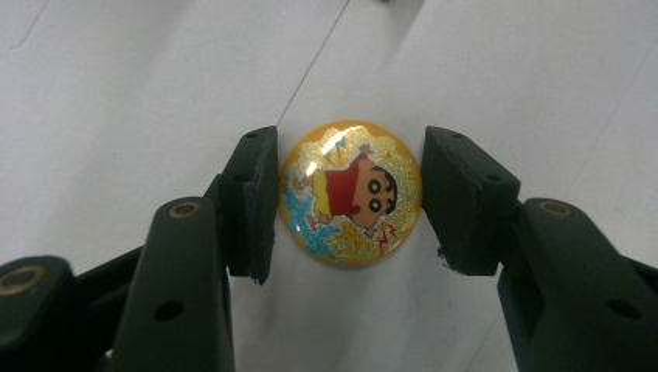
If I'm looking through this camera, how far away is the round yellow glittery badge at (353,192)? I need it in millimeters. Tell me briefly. Around 92 millimetres.
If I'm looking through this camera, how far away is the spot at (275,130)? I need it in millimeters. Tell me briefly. Around 101 millimetres.
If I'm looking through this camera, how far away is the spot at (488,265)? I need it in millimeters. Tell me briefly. Around 78 millimetres.
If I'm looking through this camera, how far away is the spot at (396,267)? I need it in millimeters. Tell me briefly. Around 108 millimetres.
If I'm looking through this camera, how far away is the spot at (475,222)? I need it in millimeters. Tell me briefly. Around 73 millimetres.
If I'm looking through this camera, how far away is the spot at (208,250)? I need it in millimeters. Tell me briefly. Around 61 millimetres.
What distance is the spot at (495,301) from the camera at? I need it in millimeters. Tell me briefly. The camera is 109 millimetres from the spot at (495,301).
